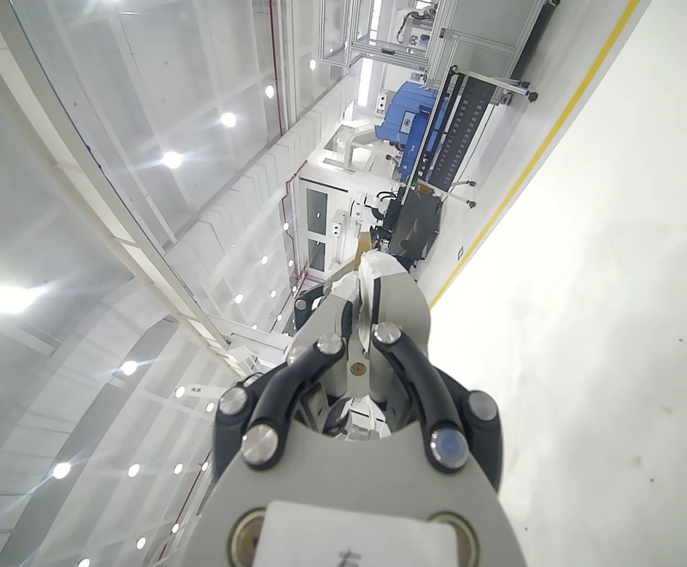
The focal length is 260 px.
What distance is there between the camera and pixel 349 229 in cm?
655.2

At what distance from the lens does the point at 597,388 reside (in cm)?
19.9

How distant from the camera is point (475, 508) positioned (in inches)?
2.09

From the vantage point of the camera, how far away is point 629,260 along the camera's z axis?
204 mm

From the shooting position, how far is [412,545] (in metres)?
0.05

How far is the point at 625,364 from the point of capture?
0.18 meters

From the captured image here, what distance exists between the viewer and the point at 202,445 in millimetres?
5714

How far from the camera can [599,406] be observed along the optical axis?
0.19 metres
